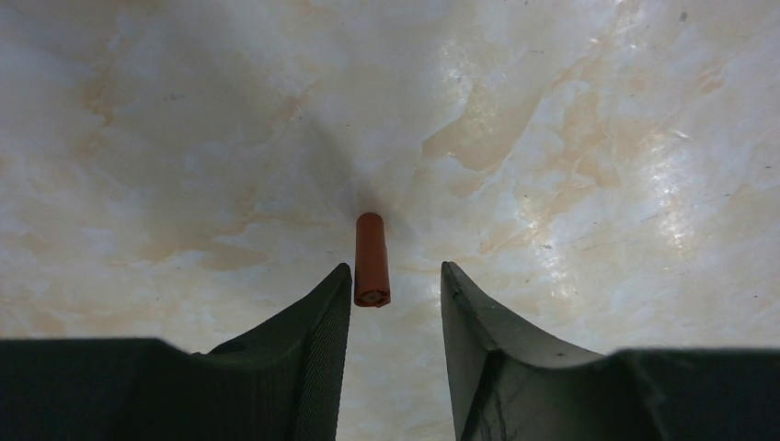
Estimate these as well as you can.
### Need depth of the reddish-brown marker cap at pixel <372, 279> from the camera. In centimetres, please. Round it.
13 centimetres, roughly.

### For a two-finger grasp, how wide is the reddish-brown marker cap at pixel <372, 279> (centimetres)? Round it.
Just about 1 centimetre.

